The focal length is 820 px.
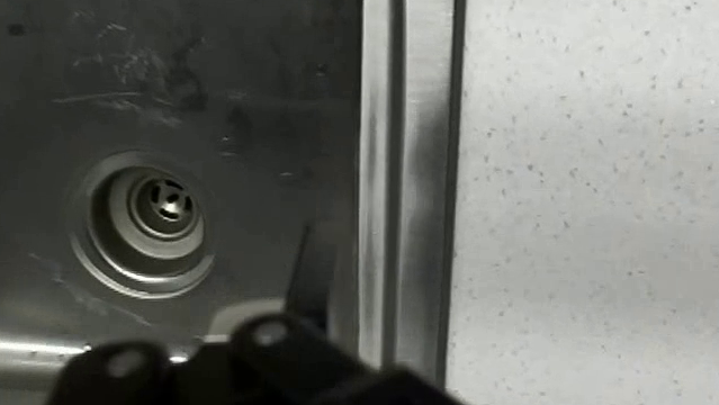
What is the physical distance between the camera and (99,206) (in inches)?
24.78

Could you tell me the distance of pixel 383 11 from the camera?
397mm

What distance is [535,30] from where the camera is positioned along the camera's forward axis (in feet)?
1.276

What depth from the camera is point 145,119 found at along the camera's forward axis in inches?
22.95

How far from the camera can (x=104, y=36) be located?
0.562 m

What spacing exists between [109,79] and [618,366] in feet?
1.249

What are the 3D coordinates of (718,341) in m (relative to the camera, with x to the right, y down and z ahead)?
(0.194, 0.075, 0.437)

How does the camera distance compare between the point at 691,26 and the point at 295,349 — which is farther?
the point at 691,26

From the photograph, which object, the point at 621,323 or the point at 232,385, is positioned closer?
the point at 232,385

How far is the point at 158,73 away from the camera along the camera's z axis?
0.567 m

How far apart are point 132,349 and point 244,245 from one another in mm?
501

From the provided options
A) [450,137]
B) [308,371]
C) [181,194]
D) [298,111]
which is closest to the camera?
[308,371]

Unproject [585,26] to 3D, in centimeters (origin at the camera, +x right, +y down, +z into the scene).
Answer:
(10.9, -8.5, 38.4)

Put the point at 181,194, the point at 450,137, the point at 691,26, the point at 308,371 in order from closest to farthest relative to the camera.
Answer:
the point at 308,371 → the point at 691,26 → the point at 450,137 → the point at 181,194

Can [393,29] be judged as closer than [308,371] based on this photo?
No

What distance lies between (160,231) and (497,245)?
0.309m

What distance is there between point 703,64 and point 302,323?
328 millimetres

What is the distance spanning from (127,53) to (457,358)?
0.301 m

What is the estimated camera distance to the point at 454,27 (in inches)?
15.49

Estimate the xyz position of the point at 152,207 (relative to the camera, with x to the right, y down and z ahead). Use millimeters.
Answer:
(-157, 3, 640)

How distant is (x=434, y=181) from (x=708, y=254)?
147 millimetres

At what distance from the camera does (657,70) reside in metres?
0.387

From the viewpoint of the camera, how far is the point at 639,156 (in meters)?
0.405
